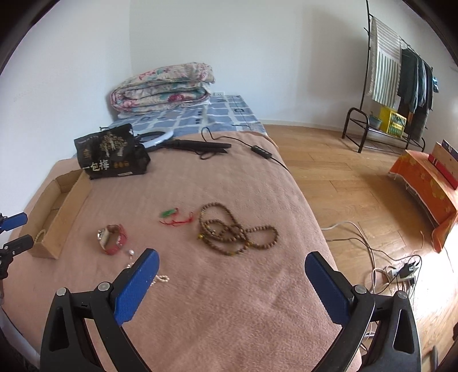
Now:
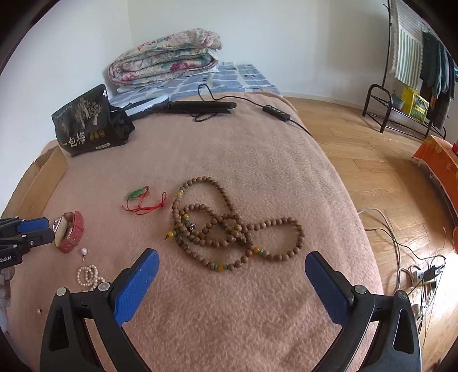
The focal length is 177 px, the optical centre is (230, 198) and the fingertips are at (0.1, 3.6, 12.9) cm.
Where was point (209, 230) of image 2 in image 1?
[223, 233]
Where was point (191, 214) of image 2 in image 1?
[211, 225]
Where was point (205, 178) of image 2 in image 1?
[217, 203]
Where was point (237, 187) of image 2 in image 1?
[237, 208]
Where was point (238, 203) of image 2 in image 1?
[238, 218]
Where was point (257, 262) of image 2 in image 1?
[252, 250]
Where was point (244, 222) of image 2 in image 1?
[243, 228]
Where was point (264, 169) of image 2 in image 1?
[253, 197]
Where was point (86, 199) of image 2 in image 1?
[122, 215]
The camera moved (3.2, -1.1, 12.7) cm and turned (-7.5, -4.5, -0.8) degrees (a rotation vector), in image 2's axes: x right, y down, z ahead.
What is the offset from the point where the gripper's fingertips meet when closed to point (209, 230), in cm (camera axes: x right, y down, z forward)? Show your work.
Match in image 1: (223, 233)
Lens distortion: small
Corrected for the turn = (223, 233) rotated by (7.5, 4.5, 0.8) degrees = (237, 209)
Disparity in x = 237 − 209 = 28 px
Pixels from centre = 237 − 230 = 7 px
Depth = (focal length × move right − pixels from centre × move ahead) ÷ disparity = (177 × 3.2 − 7 × 12.7) ÷ 28 = (566.4 − 88.9) ÷ 28 = 477.5 ÷ 28 = 17.1 cm
Right of the camera = (x − centre x) × depth ÷ focal length = (209 − 230) × 17.1 ÷ 177 = -2.0 cm
Down from the camera = (y − centre y) × depth ÷ focal length = (230 − 198) × 17.1 ÷ 177 = 3.1 cm
From the fingertips = (right, down, depth) − fingertips = (-2.0, 3.1, 17.1) − (0.1, 3.6, 12.9) = (-2.1, -0.5, 4.2) cm
Would the fingertips close on that exact spot? no
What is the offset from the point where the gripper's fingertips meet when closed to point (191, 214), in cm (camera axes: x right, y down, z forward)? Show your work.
Match in image 1: (211, 225)
Lens distortion: small
Corrected for the turn = (211, 225) rotated by (7.5, 4.5, 0.8) degrees = (225, 201)
Disparity in x = 225 − 191 = 34 px
Pixels from centre = 225 − 230 = -5 px
Depth = (focal length × move right − pixels from centre × move ahead) ÷ disparity = (177 × 3.2 − (-5) × 12.7) ÷ 34 = (566.4 − (-63.5)) ÷ 34 = 629.9 ÷ 34 = 18.5 cm
Right of the camera = (x − centre x) × depth ÷ focal length = (191 − 230) × 18.5 ÷ 177 = -4.1 cm
Down from the camera = (y − centre y) × depth ÷ focal length = (214 − 198) × 18.5 ÷ 177 = 1.7 cm
From the fingertips = (right, down, depth) − fingertips = (-4.1, 1.7, 18.5) − (0.1, 3.6, 12.9) = (-4.2, -1.9, 5.6) cm
Would the fingertips close on that exact spot? no
